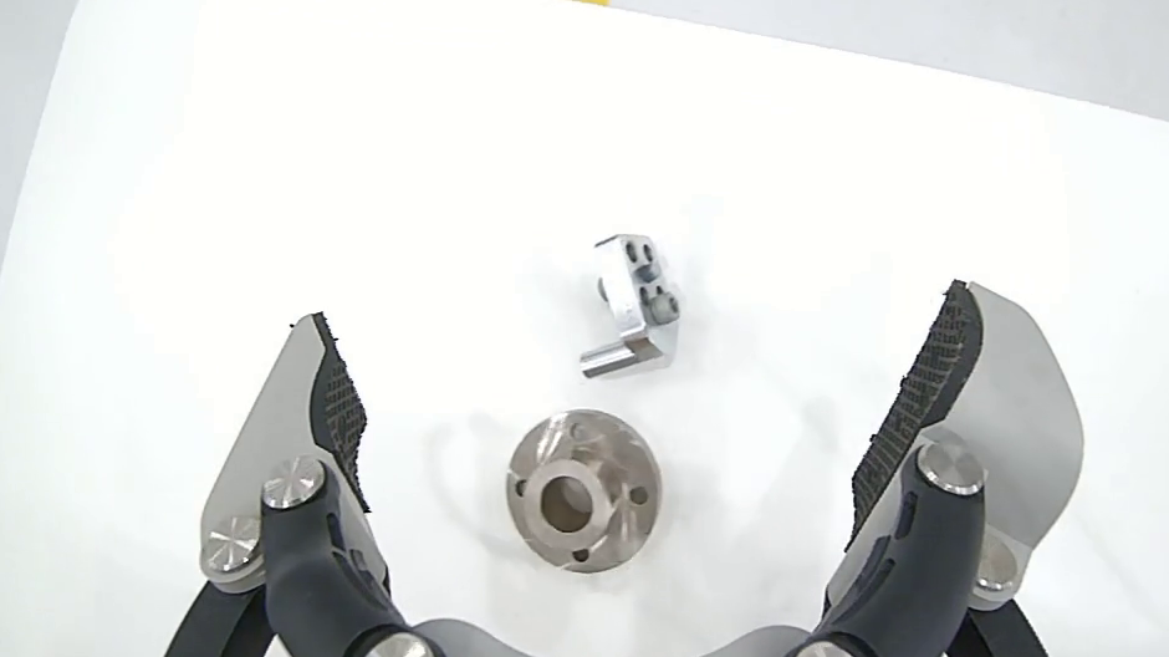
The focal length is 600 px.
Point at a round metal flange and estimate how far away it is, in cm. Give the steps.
Pixel: (580, 478)
Opposite edges: (583, 411), (583, 571)
Size in the image = 571 − 411 = 160 px
Real size ≈ 5.3 cm
Depth = focal length × real size / size in the image = 600 × 5.3 / 160 = 19.9 cm
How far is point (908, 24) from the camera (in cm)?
80.3
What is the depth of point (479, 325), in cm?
22.7
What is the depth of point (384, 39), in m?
0.250
